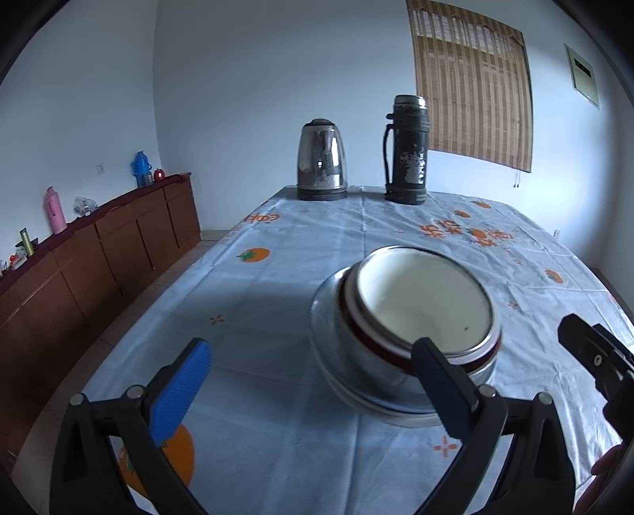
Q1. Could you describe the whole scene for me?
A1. A table covered with a pale cloth printed with orange fruit holds a stack of bowls, a shiny kettle and a tall dark flask. Black gripper parts reach in from the bottom and right edges. Behind the table are pale walls, a striped window blind and a long reddish-brown cabinet with bottles and other small items on top.

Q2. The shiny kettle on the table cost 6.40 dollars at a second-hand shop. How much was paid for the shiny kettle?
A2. The kettle cost 6.40 dollars.

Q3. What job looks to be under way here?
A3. Stacking or unstacking bowls

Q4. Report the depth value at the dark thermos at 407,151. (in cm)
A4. 58.3 cm.

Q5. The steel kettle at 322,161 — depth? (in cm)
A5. 65.3 cm.

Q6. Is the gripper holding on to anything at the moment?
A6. No, its jaws are open and don't appear to be gripping anything.

